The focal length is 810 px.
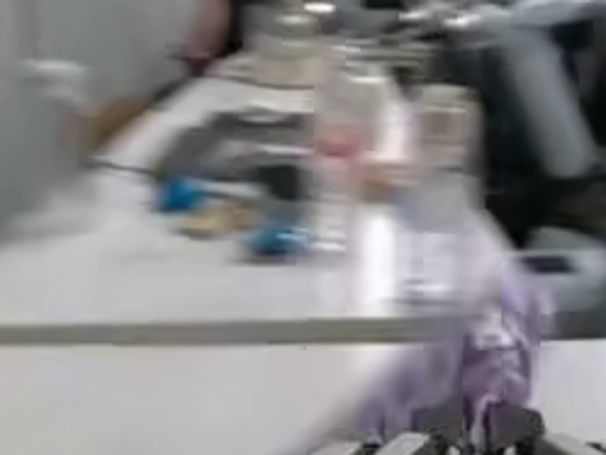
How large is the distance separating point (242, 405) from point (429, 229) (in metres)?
0.260

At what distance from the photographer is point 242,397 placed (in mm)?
601

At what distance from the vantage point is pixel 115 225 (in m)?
1.028

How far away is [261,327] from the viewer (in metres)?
0.737

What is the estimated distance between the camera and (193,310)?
76.5cm

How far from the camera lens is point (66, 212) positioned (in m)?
0.997

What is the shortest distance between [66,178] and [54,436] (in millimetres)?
475

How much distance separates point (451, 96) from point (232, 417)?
35.0cm

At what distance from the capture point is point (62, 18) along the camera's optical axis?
126.00 inches

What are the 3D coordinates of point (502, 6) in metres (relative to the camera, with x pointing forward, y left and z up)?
(2.071, -0.531, 0.586)

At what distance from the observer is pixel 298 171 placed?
1237 millimetres

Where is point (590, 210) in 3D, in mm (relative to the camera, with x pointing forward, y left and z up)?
(3793, -1416, 83)

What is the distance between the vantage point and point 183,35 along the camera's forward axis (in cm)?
503.7

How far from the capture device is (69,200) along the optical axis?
0.992 m

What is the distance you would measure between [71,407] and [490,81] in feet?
6.608

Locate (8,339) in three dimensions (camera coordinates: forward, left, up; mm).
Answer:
(745, 252, -98)

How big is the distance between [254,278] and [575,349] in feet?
1.109
